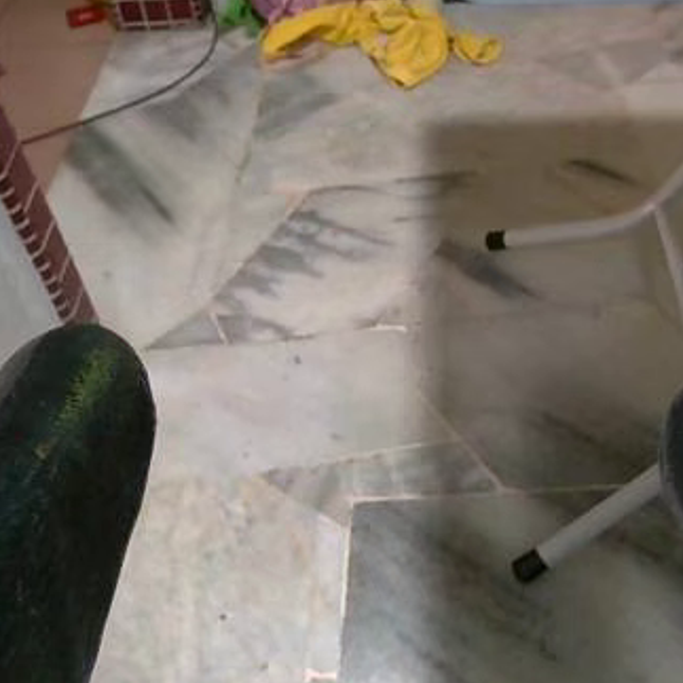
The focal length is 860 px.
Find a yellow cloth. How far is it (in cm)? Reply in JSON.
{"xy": [407, 37], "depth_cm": 150.6}
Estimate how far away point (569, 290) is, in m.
1.118
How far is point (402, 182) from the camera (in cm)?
127.5
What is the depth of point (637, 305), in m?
1.095
